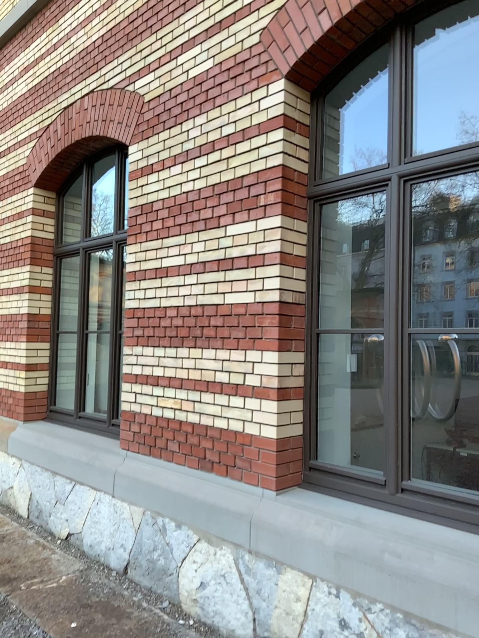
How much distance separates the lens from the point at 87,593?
341 cm

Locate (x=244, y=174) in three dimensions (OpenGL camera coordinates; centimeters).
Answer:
(4, 83, -321)

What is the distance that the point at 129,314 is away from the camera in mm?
4043

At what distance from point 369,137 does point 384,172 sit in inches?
91.4

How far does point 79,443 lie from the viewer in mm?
4359

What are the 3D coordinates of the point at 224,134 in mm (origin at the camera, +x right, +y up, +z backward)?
(-89, 1128, -3361)

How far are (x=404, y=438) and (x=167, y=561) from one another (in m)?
1.73

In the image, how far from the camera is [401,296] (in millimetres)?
2693

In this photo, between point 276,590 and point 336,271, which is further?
point 336,271

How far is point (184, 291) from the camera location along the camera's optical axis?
355 cm

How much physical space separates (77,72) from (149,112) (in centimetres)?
132

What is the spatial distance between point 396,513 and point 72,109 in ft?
13.8

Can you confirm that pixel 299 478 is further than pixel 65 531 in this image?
No

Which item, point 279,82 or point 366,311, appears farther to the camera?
point 366,311

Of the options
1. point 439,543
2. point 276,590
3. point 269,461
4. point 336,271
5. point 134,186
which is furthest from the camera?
point 134,186

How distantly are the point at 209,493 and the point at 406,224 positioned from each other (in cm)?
191

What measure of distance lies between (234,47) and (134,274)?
5.63 feet

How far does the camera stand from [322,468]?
3035mm

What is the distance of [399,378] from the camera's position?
265 centimetres

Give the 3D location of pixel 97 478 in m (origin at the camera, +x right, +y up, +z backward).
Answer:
(-1.06, -1.25, -3.98)

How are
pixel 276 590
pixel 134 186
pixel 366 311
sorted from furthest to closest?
pixel 366 311
pixel 134 186
pixel 276 590

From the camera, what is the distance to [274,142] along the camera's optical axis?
10.0 ft

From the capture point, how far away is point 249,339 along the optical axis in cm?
311
